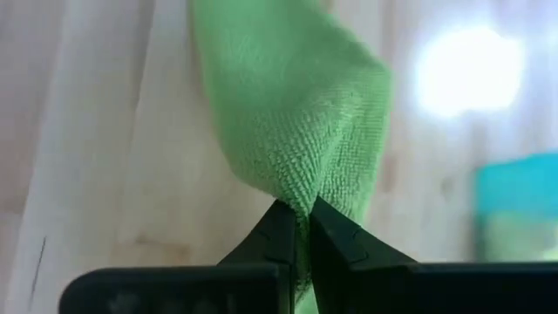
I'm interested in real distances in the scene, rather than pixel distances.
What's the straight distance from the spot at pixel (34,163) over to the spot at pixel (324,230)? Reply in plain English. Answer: Straight-line distance, the spot at pixel (34,163) to the spot at pixel (324,230): 163 millimeters.
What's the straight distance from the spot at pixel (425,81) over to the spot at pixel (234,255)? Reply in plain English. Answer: Straight-line distance, the spot at pixel (425,81) to the spot at pixel (234,255): 248 millimeters.
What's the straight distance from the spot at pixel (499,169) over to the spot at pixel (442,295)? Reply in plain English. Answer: Straight-line distance, the spot at pixel (499,169) to the spot at pixel (442,295): 295 millimeters.
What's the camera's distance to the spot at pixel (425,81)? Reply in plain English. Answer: Along the camera's viewing axis, the spot at pixel (425,81) is 248 millimeters out.
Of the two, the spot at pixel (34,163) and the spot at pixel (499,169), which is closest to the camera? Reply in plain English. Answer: Between the spot at pixel (34,163) and the spot at pixel (499,169), the lens is nearest to the spot at pixel (34,163).
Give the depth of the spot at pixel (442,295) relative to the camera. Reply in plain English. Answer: In this image, the depth of the spot at pixel (442,295) is roughly 35 millimeters.
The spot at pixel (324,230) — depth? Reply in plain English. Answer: In camera coordinates, the spot at pixel (324,230) has a depth of 75 millimeters.
